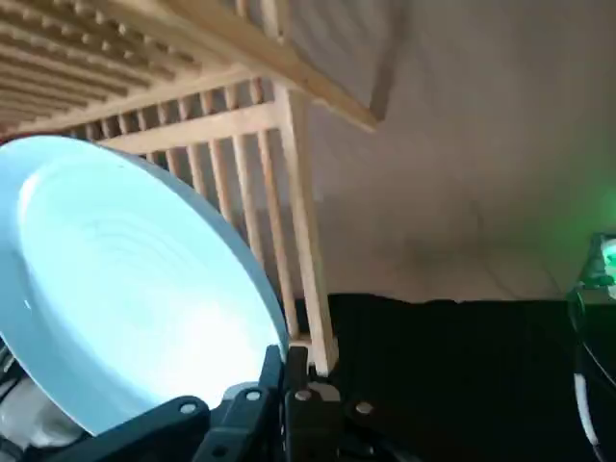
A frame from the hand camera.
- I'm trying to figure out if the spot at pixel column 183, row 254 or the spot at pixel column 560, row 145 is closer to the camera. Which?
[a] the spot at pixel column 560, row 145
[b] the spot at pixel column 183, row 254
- b
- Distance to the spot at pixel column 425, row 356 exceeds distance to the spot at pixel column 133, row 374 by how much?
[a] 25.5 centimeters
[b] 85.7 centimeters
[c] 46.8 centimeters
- c
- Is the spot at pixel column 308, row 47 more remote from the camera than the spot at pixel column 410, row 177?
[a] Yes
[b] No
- b
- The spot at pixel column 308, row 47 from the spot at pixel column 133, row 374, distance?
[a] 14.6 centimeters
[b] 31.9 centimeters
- b
